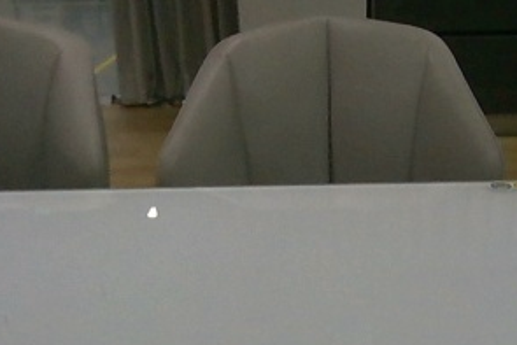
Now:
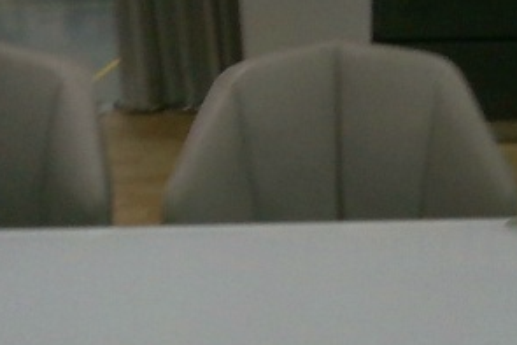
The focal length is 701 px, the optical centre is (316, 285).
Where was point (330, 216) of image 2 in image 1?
[320, 180]
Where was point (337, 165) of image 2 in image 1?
[328, 133]
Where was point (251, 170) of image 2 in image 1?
[244, 138]
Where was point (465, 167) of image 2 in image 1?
[452, 134]
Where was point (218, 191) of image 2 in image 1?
[212, 157]
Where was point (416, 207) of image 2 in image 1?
[405, 174]
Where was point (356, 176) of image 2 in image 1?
[347, 144]
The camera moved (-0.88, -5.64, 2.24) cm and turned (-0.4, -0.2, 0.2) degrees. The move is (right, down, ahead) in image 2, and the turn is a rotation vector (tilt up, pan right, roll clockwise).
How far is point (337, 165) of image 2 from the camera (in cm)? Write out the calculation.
Match in image 1: (328, 133)
Lens distortion: small
Without the rotation = (328, 133) rotated by (0.4, 0.2, -0.2) degrees = (330, 128)
Shift in y = 128 - 165 = -37 px
Pixels from centre = 128 - 285 = -157 px
Depth = (focal length * move down - pixels from centre * move ahead) / shift = (701 * (-5.64) - (-157) * 2.24) / (-37) = (-3953.64 - (-351.68)) / (-37) = -3601.96 / (-37) = 97.4 cm
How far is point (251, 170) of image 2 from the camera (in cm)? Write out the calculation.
Match in image 1: (244, 138)
Lens distortion: small
Without the rotation = (244, 138) rotated by (0.4, 0.2, -0.2) degrees = (246, 133)
Shift in y = 133 - 170 = -37 px
Pixels from centre = 133 - 285 = -152 px
Depth = (focal length * move down - pixels from centre * move ahead) / shift = (701 * (-5.64) - (-152) * 2.24) / (-37) = (-3953.64 - (-340.48)) / (-37) = -3613.16 / (-37) = 97.7 cm
